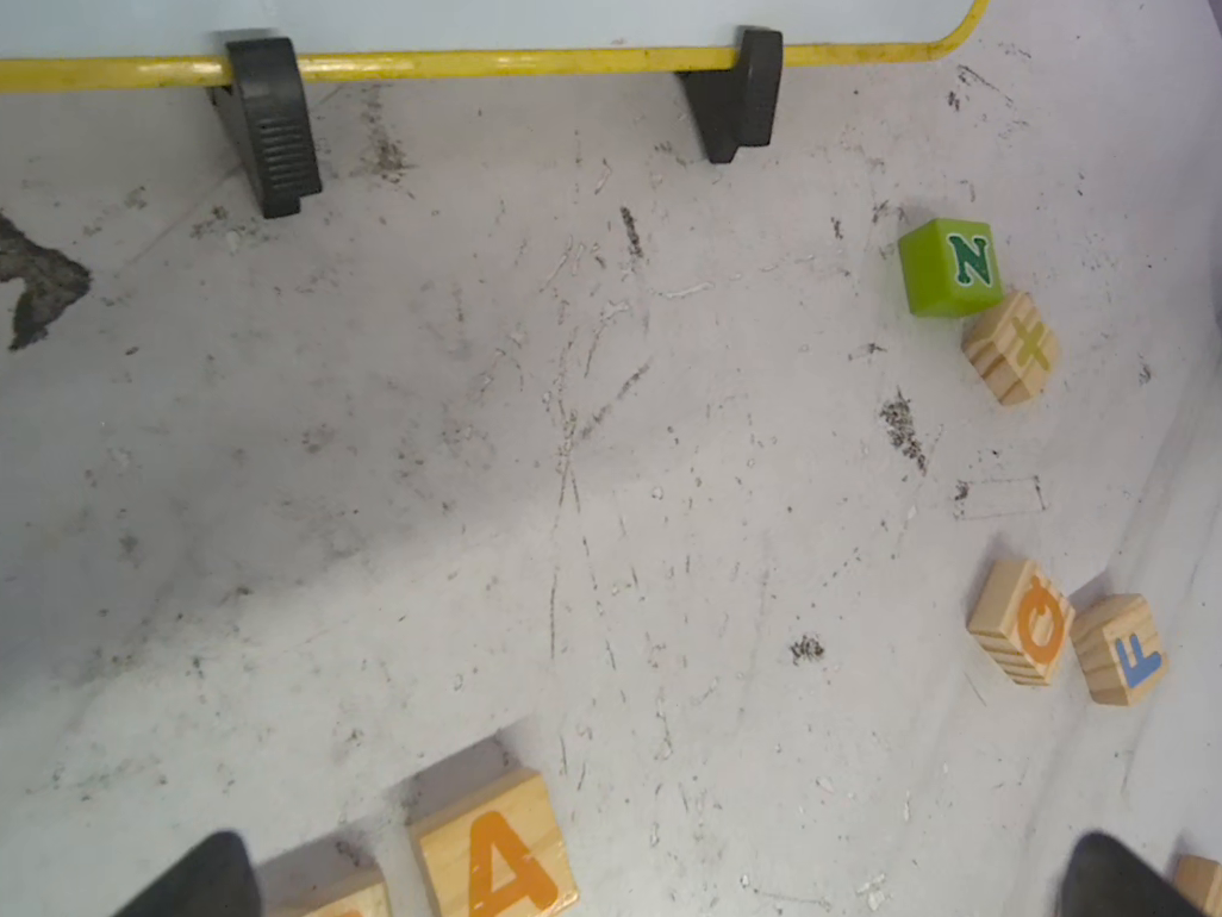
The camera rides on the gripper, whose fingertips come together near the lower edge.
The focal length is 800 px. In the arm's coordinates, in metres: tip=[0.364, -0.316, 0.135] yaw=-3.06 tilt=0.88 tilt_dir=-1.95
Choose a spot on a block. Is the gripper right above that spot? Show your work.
Block: pixel (493, 855)
Going straight down, the gripper lands at: (448, 783)
Error right in the picture ≈ 0.008 m
Error up in the picture ≈ -0.014 m
Picture right, in the arm's axes = (cos(yaw), sin(yaw)) = (cos(-3.06), sin(-3.06)) = (-0.997, -0.082)
Picture up, in the arm's axes = (-sin(yaw), cos(yaw)) = (0.082, -0.997)
Move = error right × picture right + error up × picture up = 0.008 × (-0.997, -0.082) + (-0.014) × (0.082, -0.997) = (-0.009, 0.013) m
New position = tip + move = (0.364, -0.316) + (-0.009, 0.013) = (0.355, -0.303) m
Distance to move = √((-0.009)² + 0.013²) = 0.016 m
Lined up (within 0.02 m)? 0.016 < 0.02, so yes
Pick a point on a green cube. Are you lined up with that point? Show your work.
Green cube: pixel (954, 284)
Going straight down, the gripper lands at: (448, 783)
Error right in the picture ≈ 0.163 m
Error up in the picture ≈ 0.148 m
Picture right, in the arm's axes = (cos(yaw), sin(yaw)) = (cos(-3.06), sin(-3.06)) = (-0.997, -0.082)
Picture up, in the arm's axes = (-sin(yaw), cos(yaw)) = (0.082, -0.997)
Move = error right × picture right + error up × picture up = 0.163 × (-0.997, -0.082) + 0.148 × (0.082, -0.997) = (-0.150, -0.161) m
New position = tip + move = (0.364, -0.316) + (-0.150, -0.161) = (0.214, -0.477) m
Distance to move = √((-0.150)² + (-0.161)²) = 0.220 m
Lined up (within 0.02 m)? 0.220 ≥ 0.02, so no
